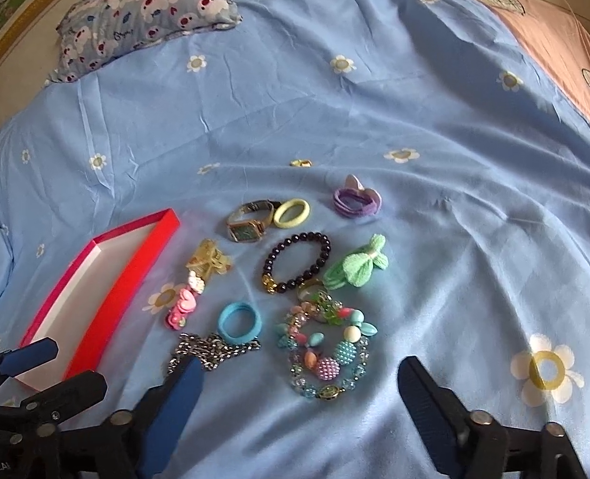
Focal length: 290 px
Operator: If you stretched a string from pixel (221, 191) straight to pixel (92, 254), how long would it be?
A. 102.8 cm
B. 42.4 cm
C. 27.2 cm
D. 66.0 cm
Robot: C
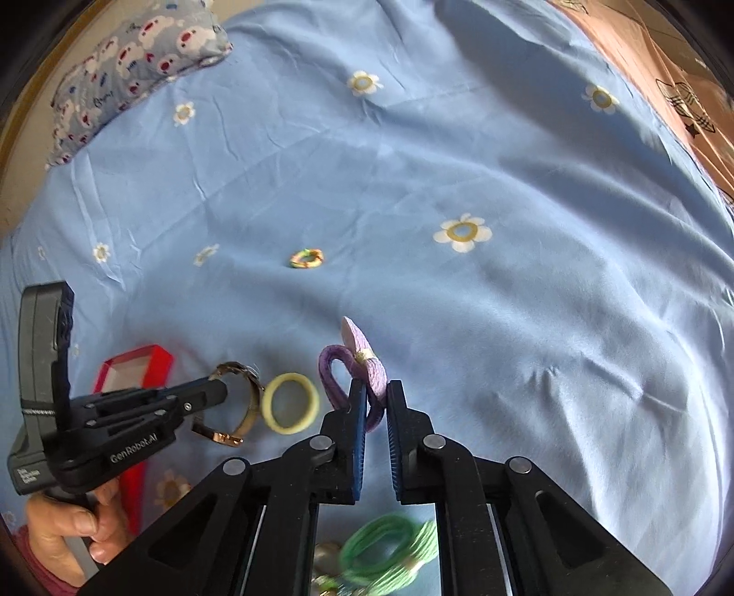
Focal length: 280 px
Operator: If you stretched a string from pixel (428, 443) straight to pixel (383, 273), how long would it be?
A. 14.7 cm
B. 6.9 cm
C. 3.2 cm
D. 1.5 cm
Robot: A
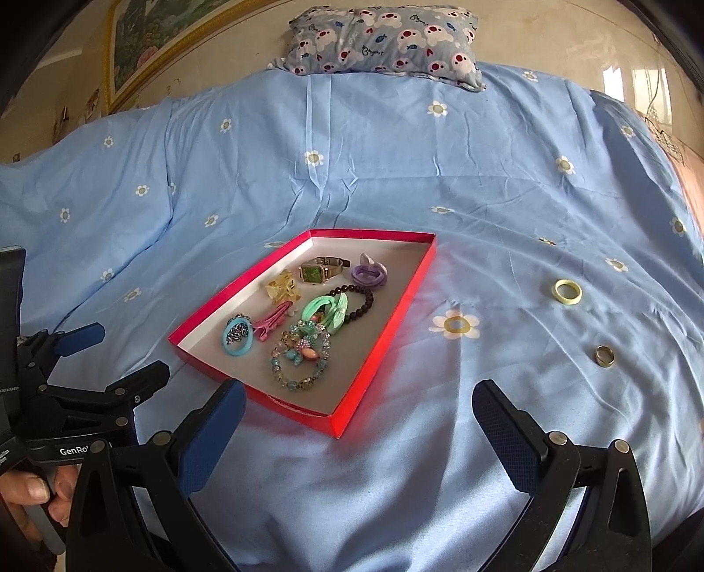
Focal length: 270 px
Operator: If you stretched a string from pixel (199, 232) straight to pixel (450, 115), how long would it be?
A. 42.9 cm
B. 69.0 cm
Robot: B
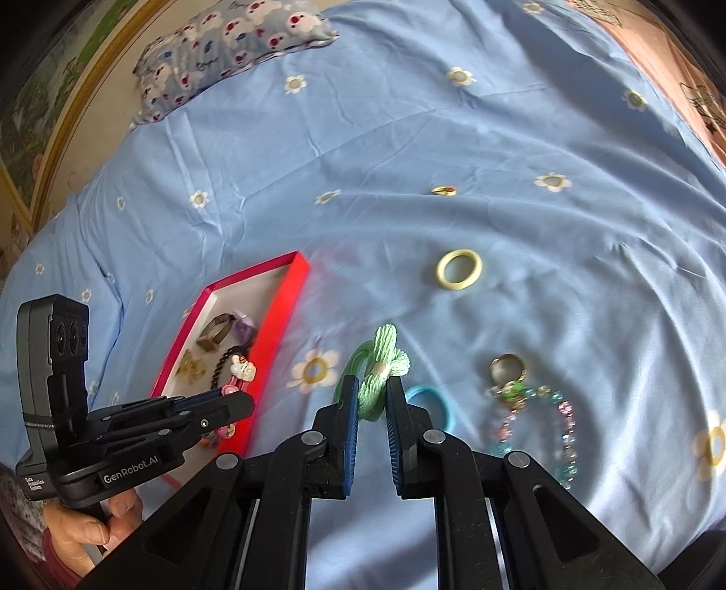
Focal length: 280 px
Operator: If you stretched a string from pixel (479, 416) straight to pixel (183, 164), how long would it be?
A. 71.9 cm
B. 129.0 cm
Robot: A
